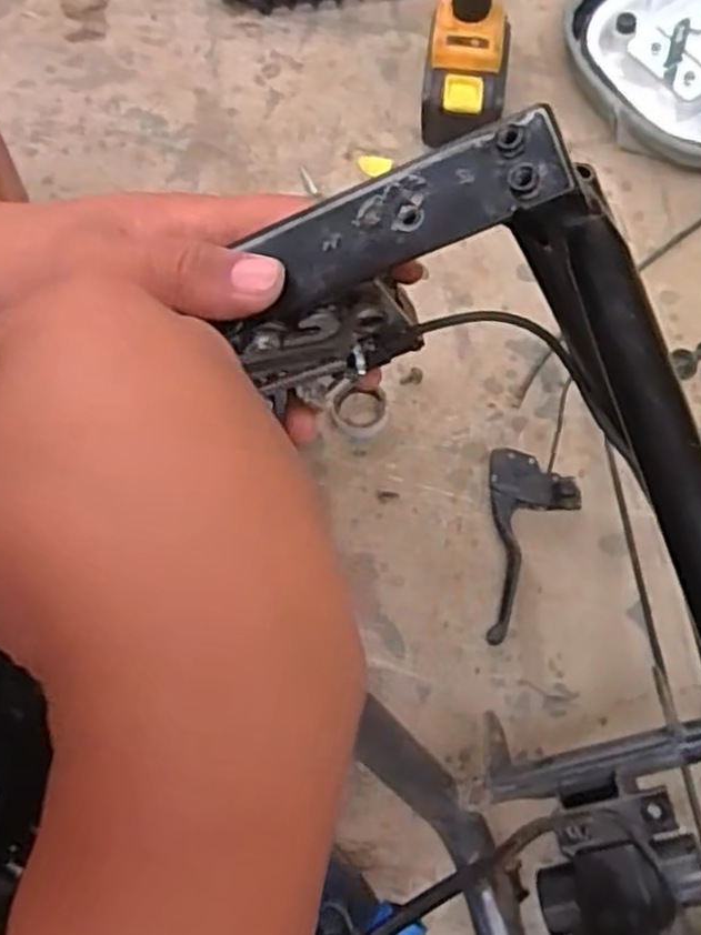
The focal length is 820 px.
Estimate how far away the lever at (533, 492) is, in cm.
65.2
